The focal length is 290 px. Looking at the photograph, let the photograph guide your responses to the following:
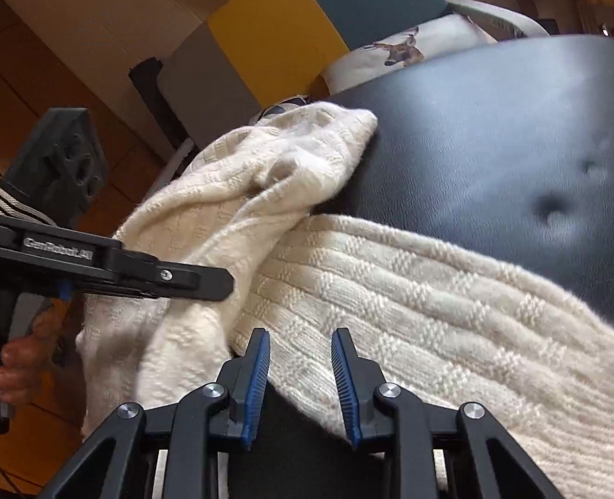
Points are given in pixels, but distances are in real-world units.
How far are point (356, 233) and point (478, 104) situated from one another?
0.566ft

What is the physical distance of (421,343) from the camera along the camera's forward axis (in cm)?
12.0

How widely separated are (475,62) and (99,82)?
169.0 centimetres

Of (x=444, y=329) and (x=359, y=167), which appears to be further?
(x=359, y=167)

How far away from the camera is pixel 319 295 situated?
166 mm

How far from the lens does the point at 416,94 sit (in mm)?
261

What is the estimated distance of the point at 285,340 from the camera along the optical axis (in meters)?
0.159

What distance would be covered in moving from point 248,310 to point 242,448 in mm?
124

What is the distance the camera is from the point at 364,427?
6.7 centimetres

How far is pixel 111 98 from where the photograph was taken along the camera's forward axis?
114.4cm

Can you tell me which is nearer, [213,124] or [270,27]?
[270,27]

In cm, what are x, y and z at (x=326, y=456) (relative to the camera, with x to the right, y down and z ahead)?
(1.0, 9.9, 11.2)

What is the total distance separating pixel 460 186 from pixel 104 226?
1.526m

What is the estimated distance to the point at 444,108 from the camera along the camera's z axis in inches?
8.70

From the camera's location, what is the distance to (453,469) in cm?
5.8

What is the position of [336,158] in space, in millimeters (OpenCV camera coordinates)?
(23, -69, 210)

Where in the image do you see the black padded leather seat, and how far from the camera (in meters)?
[514, 120], 0.166 meters

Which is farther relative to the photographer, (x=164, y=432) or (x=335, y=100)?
(x=335, y=100)
